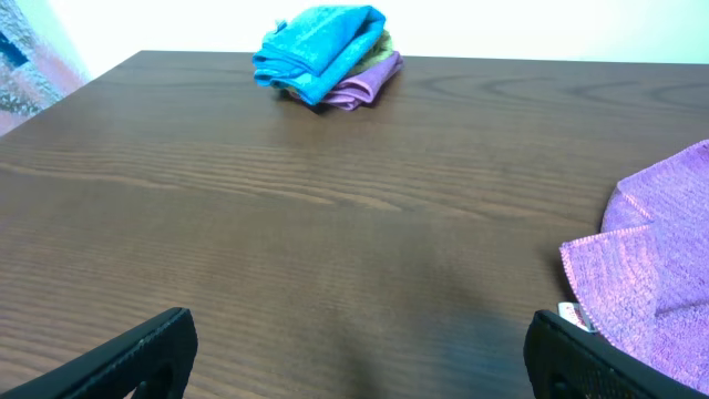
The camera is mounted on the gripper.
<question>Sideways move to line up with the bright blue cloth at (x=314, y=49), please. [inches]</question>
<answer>Left: 1.9 inches.</answer>
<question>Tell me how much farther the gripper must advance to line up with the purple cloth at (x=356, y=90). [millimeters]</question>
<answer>385 millimeters.</answer>
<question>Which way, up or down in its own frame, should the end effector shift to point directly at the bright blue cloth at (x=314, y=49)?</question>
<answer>Up.</answer>
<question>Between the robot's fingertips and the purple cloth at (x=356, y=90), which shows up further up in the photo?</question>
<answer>The purple cloth at (x=356, y=90).</answer>
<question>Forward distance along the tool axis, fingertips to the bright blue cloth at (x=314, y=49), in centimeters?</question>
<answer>36.2 centimeters.</answer>
